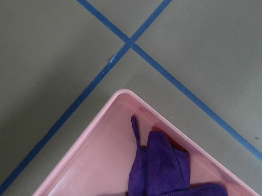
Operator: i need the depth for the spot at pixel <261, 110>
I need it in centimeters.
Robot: 36.7 cm
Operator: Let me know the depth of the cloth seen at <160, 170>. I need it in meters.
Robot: 0.338 m
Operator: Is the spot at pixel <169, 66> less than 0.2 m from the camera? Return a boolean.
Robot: false
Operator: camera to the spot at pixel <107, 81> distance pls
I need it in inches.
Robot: 13.7 in
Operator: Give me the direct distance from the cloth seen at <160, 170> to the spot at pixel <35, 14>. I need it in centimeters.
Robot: 30.3 cm
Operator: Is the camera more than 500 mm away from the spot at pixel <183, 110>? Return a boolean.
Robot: false
